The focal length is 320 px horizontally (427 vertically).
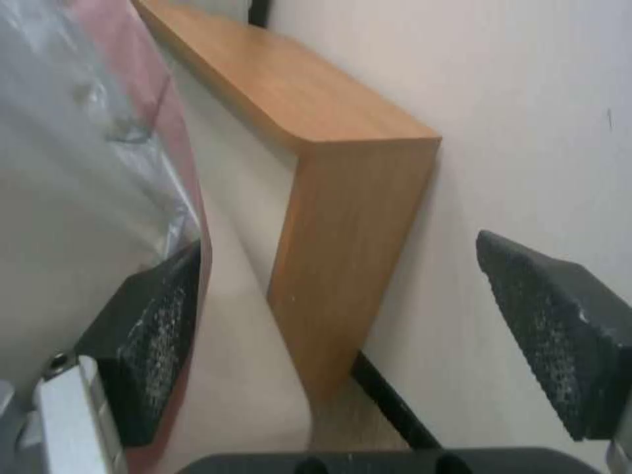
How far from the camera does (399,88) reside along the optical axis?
557 millimetres

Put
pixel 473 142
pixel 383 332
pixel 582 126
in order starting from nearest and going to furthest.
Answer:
pixel 582 126, pixel 473 142, pixel 383 332

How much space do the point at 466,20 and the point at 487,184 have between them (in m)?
0.187

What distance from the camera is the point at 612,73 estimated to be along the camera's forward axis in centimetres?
37.7

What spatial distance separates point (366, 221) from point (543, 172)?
9.83 inches

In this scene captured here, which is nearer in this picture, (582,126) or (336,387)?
(582,126)

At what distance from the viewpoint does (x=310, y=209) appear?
33.9 centimetres

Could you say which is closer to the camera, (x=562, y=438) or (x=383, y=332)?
(x=562, y=438)

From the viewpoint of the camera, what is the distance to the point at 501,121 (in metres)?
0.462

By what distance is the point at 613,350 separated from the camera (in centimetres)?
6.9

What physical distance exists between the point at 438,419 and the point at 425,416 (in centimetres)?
2.7

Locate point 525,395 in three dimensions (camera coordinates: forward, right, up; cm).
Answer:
(49.8, 32.9, -18.8)

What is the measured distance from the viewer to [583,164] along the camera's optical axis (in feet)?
1.334

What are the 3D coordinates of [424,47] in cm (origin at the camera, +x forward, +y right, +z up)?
(52.0, 17.6, 23.4)

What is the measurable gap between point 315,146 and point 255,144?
3.25 inches

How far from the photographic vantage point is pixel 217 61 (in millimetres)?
374

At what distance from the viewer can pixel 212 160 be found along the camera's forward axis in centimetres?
41.2

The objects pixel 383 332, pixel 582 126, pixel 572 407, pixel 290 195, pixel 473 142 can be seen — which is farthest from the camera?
pixel 383 332

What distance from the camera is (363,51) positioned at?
0.594m

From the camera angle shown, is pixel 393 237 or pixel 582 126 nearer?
pixel 582 126

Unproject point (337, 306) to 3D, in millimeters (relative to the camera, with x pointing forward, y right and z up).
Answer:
(502, 32, -81)

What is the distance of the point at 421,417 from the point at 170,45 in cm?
64.9

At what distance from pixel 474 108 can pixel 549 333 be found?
0.466 meters
